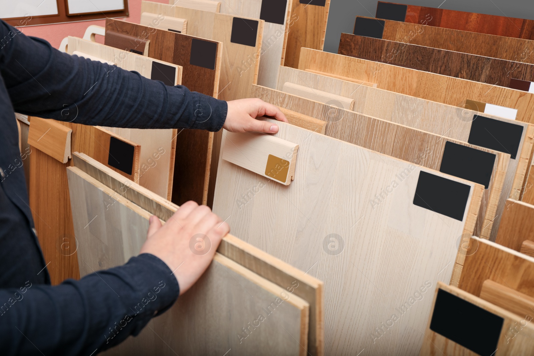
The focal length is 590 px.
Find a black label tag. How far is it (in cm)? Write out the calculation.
Position in the image: (442, 195)
Edges: (417, 185), (465, 205)
Size in pixels = √((465 − 417)² + (205 − 185)²) = 52 px
True size ≈ 8.0 cm
Depth = focal length × true size / size in pixels = 590 × 8.0 / 52 = 90.8 cm
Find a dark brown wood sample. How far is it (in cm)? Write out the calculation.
Position in the image: (194, 79)
Edges: (168, 31), (205, 203)
Size in pixels = √((205 − 168)² + (203 − 31)²) = 176 px
True size ≈ 41.8 cm
Depth = focal length × true size / size in pixels = 590 × 41.8 / 176 = 140.1 cm
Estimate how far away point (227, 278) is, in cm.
78.4
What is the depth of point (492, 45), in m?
1.377
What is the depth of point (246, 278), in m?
0.764
